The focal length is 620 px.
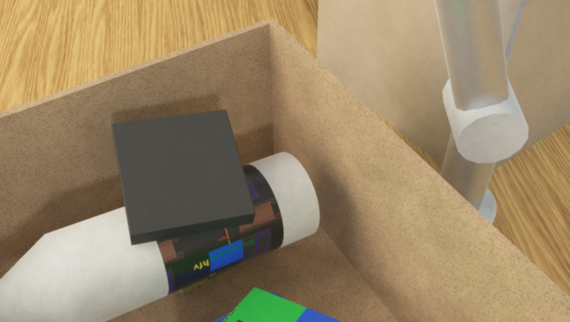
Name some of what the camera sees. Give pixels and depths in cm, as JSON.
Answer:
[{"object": "box", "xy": [181, 176], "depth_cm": 53.1}]

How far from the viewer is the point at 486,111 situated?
1.862 ft

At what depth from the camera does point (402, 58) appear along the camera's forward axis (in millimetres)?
759

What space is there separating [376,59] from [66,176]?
41.2 cm

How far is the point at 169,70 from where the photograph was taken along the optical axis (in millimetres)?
597

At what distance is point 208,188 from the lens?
20.84 inches

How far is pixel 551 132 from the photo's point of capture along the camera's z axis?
2.711 feet

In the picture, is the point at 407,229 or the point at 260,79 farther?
the point at 260,79

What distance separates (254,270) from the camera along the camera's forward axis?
68.1 centimetres

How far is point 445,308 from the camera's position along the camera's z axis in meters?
0.539

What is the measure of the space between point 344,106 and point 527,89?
0.262 metres

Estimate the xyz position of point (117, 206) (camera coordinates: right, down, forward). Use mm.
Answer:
(-181, 49, 676)

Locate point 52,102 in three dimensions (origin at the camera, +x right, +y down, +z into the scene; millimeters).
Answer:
(-205, -51, 551)

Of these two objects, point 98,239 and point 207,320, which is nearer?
point 98,239

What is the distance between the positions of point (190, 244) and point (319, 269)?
0.196 meters

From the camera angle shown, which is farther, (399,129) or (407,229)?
(399,129)

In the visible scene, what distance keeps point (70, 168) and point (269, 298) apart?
0.767 feet

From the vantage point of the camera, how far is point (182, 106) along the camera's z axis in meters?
0.635
